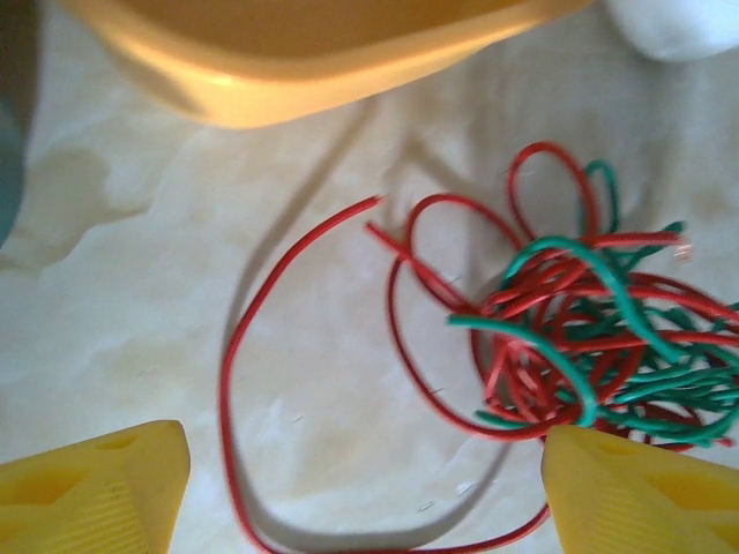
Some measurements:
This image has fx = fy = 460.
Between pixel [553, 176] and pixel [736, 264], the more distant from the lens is pixel [736, 264].
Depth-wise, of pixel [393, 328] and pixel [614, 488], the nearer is pixel [614, 488].
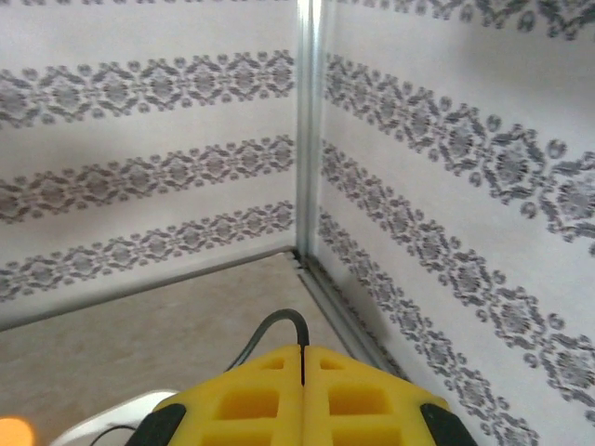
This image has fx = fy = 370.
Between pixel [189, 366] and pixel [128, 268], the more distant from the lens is pixel [128, 268].
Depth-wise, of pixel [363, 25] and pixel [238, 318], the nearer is pixel [363, 25].
